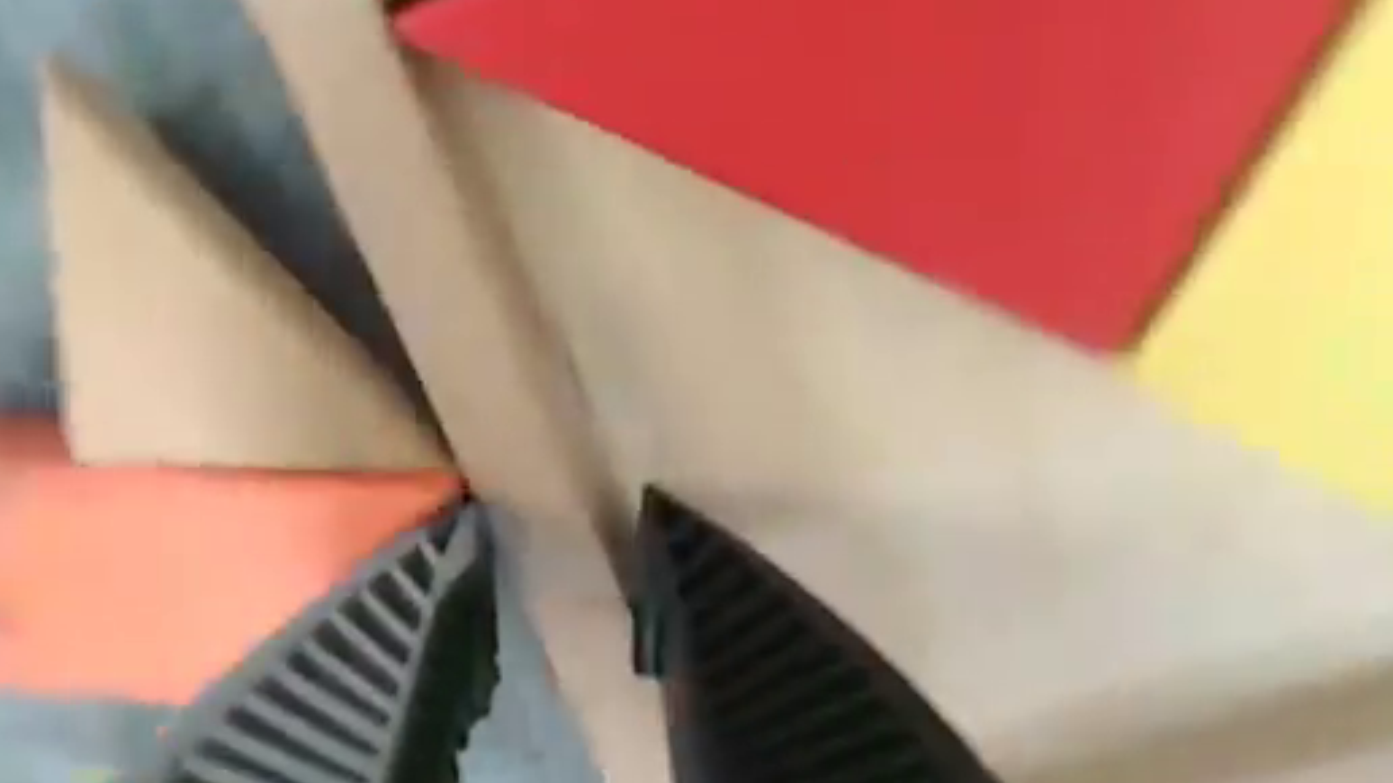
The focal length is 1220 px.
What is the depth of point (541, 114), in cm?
10.9
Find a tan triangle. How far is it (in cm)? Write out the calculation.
Location: (174, 328)
Edges: (69, 444), (266, 252)
Span in the image = sqrt((266 - 69)^2 + (444 - 252)^2) = 275 px
Real span: about 2.4 cm
Depth = focal length * real span / span in the image = 1220 * 2.4 / 275 = 10.6 cm
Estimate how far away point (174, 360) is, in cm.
10.7
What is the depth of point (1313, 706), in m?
0.13
